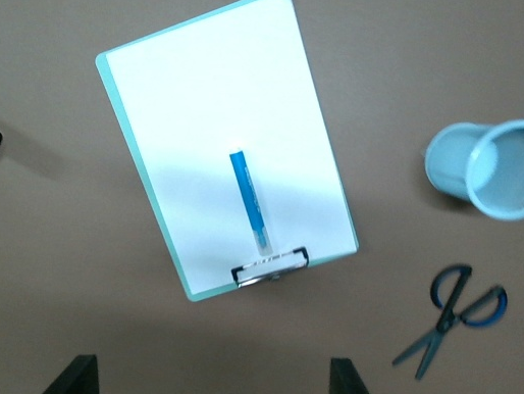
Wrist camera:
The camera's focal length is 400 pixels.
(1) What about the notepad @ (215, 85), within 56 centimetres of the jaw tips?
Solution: yep
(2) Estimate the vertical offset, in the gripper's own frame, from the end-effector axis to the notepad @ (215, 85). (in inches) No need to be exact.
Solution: 7 inches up.
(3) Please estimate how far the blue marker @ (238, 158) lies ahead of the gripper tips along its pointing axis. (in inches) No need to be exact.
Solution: 12 inches forward.
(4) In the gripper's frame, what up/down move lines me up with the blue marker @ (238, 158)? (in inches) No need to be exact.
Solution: 4 inches up.
